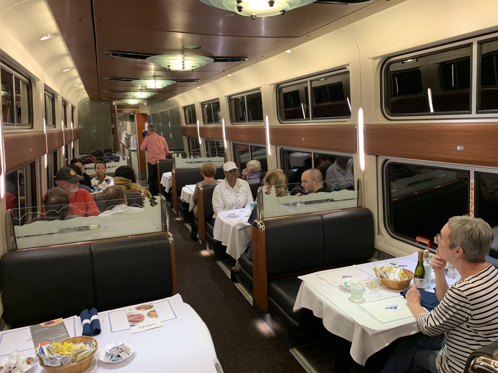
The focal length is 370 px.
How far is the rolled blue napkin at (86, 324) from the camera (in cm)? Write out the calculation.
Endpoints: (84, 309), (87, 336)
True span ≈ 13.8 cm
Span in the image = √((87 − 84)² + (336 − 309)²) = 27 px
Distance = focal length × true span / span in the image = 370 × 13.8 / 27 = 189.1 cm
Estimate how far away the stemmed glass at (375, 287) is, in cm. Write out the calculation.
Endpoints: (374, 275), (377, 297)
True span ≈ 14.0 cm
Span in the image = √((377 − 374)² + (297 − 275)²) = 22 px
Distance = focal length × true span / span in the image = 370 × 14.0 / 22 = 235.5 cm
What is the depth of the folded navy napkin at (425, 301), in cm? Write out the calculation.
Endpoints: (405, 289), (435, 307)
True span ≈ 20.0 cm
Span in the image = √((435 − 405)² + (307 − 289)²) = 35 px
Distance = focal length × true span / span in the image = 370 × 20.0 / 35 = 211.4 cm
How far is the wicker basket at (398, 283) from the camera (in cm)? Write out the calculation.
Endpoints: (383, 285), (413, 272)
True span ≈ 20.0 cm
Span in the image = √((413 − 383)² + (285 − 272)²) = 33 px
Distance = focal length × true span / span in the image = 370 × 20.0 / 33 = 224.2 cm
